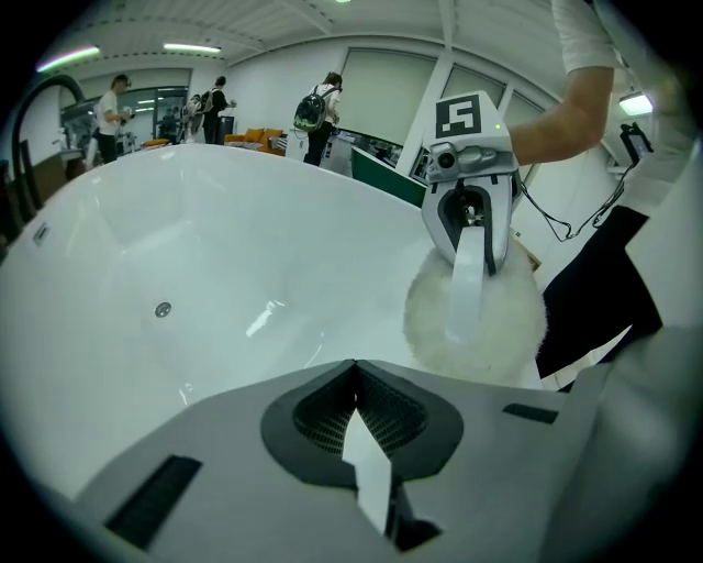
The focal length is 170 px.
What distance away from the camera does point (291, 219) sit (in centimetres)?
44.5

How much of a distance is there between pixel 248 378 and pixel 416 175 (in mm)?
3150

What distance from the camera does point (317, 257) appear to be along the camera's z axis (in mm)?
459

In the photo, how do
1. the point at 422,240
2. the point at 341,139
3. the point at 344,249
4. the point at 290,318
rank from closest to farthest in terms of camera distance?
the point at 422,240 < the point at 344,249 < the point at 290,318 < the point at 341,139

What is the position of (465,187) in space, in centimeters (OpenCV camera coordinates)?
(12.5, -10.4, 15.0)

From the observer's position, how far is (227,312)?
0.489 m

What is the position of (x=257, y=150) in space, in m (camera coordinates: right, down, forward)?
(-1.775, -2.422, 2.353)

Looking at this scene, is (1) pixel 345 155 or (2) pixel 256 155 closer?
(2) pixel 256 155

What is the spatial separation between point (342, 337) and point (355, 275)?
191mm

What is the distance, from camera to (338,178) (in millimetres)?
352

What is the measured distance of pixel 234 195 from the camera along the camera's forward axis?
0.499m

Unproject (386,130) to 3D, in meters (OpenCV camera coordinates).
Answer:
(0.528, -2.426, 2.110)

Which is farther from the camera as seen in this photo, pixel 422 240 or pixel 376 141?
pixel 376 141

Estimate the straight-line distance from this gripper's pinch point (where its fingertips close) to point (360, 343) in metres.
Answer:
0.366

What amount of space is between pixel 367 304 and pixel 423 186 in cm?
191.5

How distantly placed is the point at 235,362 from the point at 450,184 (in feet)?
2.074

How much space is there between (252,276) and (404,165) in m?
2.657

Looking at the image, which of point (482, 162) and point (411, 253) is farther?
point (411, 253)

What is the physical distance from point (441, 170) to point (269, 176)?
47.5 cm

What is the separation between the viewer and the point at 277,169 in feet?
1.317

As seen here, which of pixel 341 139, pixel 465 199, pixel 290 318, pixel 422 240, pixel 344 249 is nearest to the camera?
pixel 465 199

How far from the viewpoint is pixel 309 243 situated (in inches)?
17.79

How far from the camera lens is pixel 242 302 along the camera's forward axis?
1.732ft

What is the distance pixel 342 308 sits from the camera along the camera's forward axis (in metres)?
0.483

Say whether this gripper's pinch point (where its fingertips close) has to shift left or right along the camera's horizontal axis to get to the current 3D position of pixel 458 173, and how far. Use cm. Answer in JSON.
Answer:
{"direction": "right", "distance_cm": 11.2}

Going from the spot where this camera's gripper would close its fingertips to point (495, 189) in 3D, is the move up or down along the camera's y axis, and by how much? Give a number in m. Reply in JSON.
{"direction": "up", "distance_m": 0.146}

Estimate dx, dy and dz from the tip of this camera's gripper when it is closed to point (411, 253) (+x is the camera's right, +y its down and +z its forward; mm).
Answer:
(121, -114, 245)
